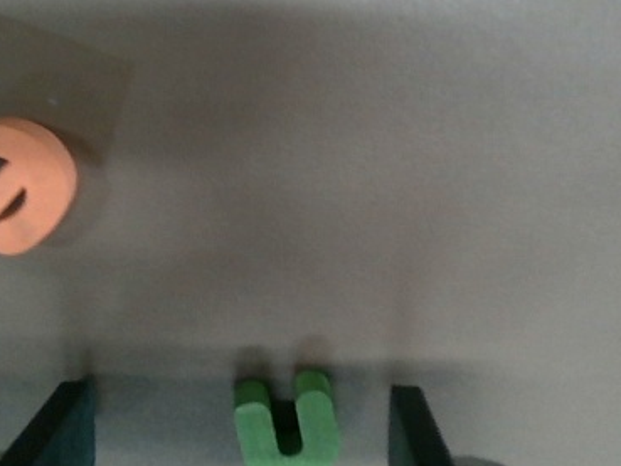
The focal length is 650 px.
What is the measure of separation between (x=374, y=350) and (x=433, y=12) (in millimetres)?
78

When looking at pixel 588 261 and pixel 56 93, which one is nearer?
pixel 56 93

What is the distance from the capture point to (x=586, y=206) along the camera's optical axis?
0.148m

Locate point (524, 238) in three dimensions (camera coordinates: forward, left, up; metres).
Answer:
(0.149, -0.048, -0.001)

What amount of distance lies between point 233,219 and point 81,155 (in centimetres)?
3.5

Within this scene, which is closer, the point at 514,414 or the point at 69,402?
the point at 69,402

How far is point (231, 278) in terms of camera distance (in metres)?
0.147

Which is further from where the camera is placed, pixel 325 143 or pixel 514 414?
pixel 514 414

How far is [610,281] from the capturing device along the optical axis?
0.156m

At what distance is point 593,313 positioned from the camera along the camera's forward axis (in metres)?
0.158

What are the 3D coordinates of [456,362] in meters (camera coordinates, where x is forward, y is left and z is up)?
(0.160, -0.035, -0.031)

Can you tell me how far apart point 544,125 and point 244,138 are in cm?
6.4

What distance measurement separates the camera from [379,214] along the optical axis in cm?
14.4

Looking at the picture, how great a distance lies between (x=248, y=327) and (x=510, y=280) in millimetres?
61

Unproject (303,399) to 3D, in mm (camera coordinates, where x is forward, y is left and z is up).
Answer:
(153, 2, -38)

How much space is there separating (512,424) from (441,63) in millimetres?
93

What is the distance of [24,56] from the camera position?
0.409ft

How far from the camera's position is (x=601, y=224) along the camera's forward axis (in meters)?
0.150

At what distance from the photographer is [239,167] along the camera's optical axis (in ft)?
0.450

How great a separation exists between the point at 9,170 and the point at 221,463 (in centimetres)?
8.8

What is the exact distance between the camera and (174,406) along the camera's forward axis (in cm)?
15.8
